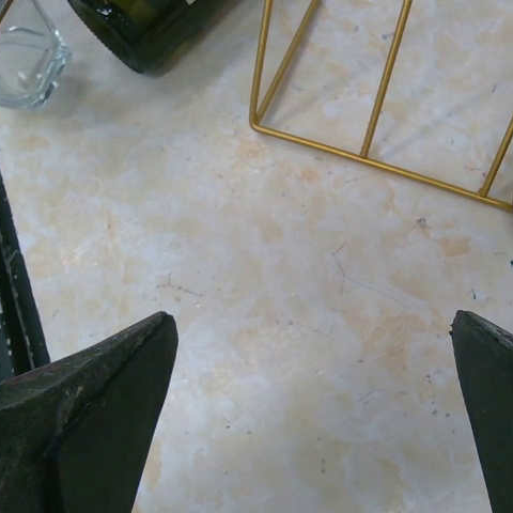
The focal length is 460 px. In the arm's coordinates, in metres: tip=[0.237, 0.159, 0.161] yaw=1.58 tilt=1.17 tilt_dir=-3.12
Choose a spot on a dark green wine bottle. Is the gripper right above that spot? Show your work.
Dark green wine bottle: at (141, 27)
Spot straight below the gripper: (325, 362)
Gap right in the picture ≈ -0.122 m
Gap up in the picture ≈ 0.213 m
Picture right, in the arm's axes = (cos(yaw), sin(yaw)) = (cos(1.58), sin(1.58)) = (-0.009, 1.000)
Picture up, in the arm's axes = (-sin(yaw), cos(yaw)) = (-1.000, -0.009)
Move = gap right × picture right + gap up × picture up = -0.122 × (-0.009, 1.000) + 0.213 × (-1.000, -0.009) = (-0.212, -0.124) m
Goal = tip + move = (0.237, 0.159) + (-0.212, -0.124) = (0.025, 0.035) m
Length of the move = √((-0.212)² + (-0.124)²) = 0.246 m
Lined up (within 0.02 m)? 0.246 ≥ 0.02, so no
